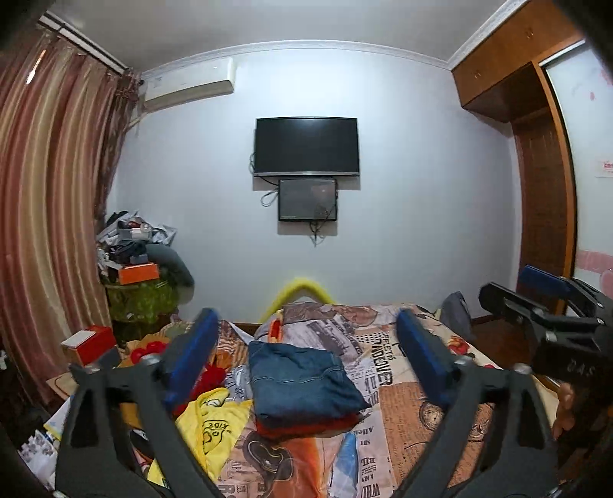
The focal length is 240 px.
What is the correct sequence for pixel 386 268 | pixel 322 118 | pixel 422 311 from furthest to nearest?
pixel 386 268, pixel 322 118, pixel 422 311

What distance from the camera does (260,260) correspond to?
161.1 centimetres

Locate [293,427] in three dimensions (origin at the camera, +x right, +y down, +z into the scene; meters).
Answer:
(-0.028, 0.375, 0.386)

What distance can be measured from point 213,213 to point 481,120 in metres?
2.489

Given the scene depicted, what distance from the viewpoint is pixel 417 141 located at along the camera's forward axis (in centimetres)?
154.1

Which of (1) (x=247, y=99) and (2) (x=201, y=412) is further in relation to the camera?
(1) (x=247, y=99)

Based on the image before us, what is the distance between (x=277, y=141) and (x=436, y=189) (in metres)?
1.230

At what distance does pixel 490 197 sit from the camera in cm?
159.5

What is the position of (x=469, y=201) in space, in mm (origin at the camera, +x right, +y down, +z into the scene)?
(1355, -386, 1596)

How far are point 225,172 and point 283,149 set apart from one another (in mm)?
447

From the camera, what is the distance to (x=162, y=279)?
1.378 metres

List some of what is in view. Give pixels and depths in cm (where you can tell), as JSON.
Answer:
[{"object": "TV", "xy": [306, 145], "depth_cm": 146.7}, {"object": "wardrobe", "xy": [543, 214]}, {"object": "folded red garment", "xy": [306, 423], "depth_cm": 39.0}, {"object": "yellow shirt", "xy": [215, 425], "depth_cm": 36.1}, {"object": "cluttered table", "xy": [138, 276], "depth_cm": 113.3}, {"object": "curtain", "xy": [50, 214]}]

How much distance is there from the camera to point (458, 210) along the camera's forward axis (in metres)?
1.602

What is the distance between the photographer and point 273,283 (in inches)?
64.16

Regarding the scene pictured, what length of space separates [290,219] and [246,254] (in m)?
0.402

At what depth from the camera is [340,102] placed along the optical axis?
1.499 metres

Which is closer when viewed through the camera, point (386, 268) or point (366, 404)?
point (366, 404)

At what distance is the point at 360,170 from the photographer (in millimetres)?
1557
